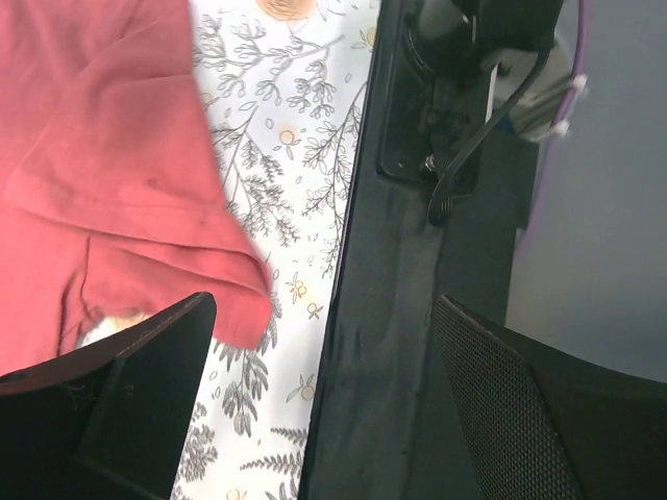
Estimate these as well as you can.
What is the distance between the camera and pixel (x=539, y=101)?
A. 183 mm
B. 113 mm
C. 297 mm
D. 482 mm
C. 297 mm
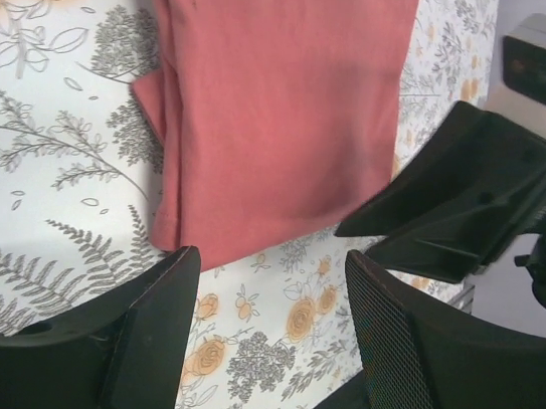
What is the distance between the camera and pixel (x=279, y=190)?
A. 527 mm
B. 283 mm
B. 283 mm
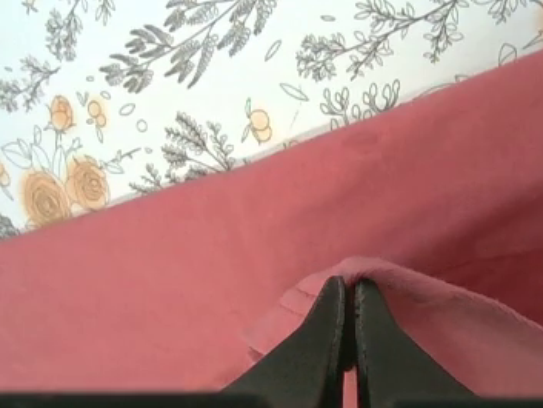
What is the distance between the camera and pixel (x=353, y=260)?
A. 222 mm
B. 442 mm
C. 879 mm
A. 222 mm
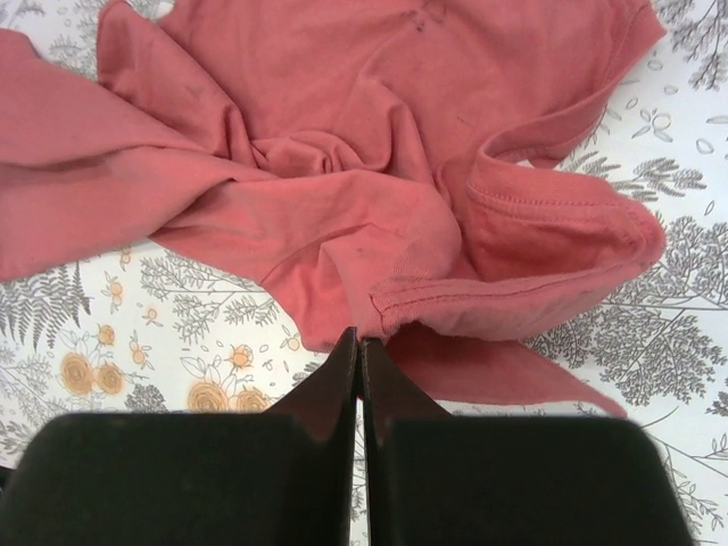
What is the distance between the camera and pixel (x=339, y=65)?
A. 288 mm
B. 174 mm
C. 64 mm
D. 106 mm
A. 288 mm
